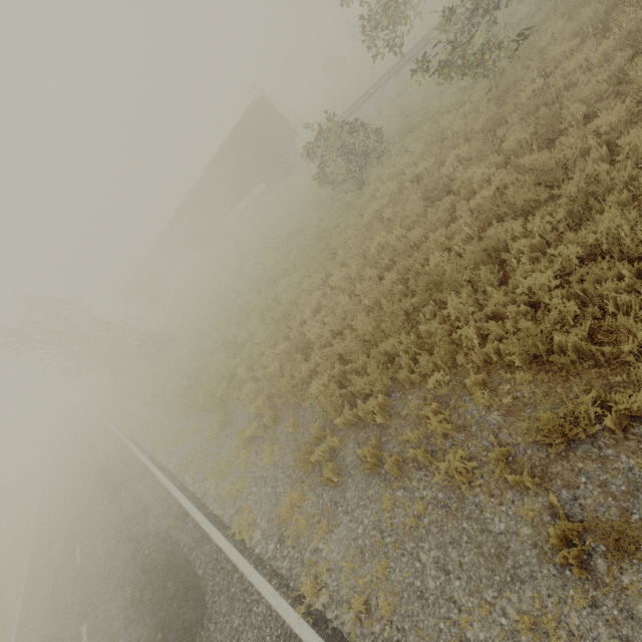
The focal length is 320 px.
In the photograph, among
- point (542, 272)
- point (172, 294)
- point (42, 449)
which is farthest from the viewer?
point (42, 449)

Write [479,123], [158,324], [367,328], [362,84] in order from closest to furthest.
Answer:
1. [367,328]
2. [479,123]
3. [362,84]
4. [158,324]

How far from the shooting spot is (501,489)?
373 centimetres

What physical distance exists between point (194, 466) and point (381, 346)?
7.24 m

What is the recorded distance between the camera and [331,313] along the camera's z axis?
898cm

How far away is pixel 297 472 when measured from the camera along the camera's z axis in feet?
20.7

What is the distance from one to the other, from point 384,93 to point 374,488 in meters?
20.0

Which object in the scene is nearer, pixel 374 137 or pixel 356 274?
pixel 356 274

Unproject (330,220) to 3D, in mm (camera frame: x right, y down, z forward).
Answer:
(381, -4031, 12836)

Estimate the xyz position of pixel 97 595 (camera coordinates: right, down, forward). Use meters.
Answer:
(-6.14, 7.55, 8.84)

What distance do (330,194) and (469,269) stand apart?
11.1 metres

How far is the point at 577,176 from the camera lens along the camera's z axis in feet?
16.1

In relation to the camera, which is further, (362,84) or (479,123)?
(362,84)

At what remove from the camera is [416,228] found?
26.7 ft

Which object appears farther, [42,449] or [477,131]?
[42,449]

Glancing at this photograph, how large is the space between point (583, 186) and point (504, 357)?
2866mm

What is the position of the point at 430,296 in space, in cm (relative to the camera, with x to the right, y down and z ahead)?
(226, -51, 660)

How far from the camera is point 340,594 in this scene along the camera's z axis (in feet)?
14.3

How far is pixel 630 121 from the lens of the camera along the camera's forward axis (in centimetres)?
557

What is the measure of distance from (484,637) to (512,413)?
7.57 feet

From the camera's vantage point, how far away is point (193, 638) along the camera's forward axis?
551 cm

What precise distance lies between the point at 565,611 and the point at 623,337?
275 cm
